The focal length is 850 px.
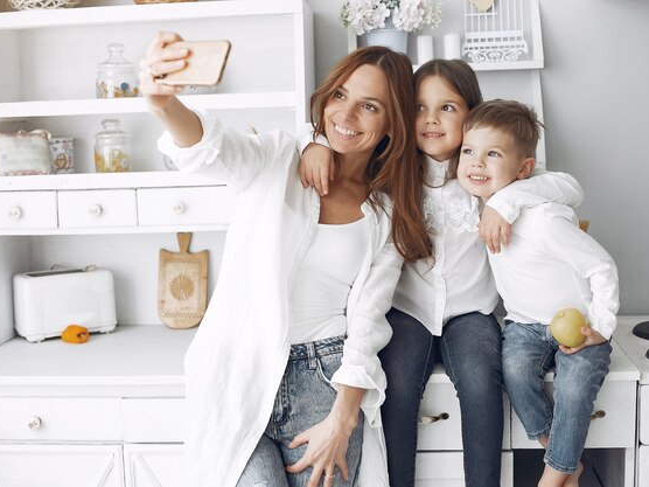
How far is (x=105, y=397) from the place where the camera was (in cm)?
216

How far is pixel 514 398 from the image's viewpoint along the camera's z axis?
1915 mm

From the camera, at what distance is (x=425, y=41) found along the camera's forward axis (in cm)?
238

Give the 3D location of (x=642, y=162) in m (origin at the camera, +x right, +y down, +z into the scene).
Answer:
(0.94, -0.24, 2.49)

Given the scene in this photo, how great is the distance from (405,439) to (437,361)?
0.24m

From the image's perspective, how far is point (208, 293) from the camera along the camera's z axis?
2.65m

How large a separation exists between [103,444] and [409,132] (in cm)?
111

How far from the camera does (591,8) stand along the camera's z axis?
244 centimetres

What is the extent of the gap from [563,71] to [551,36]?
0.11 m

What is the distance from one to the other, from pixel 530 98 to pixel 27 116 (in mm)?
1445

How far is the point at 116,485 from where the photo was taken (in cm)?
219

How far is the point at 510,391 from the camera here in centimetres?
192

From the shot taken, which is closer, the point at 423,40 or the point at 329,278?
the point at 329,278

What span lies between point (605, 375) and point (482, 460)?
1.12 feet

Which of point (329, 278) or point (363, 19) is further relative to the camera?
point (363, 19)

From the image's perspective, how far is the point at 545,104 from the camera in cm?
248

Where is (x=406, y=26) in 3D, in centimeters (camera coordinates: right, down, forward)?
(23, -60, 233)

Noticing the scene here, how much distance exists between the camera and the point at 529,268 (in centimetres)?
200

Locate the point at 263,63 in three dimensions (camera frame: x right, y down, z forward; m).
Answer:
(-0.18, -0.53, 2.52)

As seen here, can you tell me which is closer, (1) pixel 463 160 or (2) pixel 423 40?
(1) pixel 463 160

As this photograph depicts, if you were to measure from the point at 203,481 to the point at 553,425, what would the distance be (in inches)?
30.7
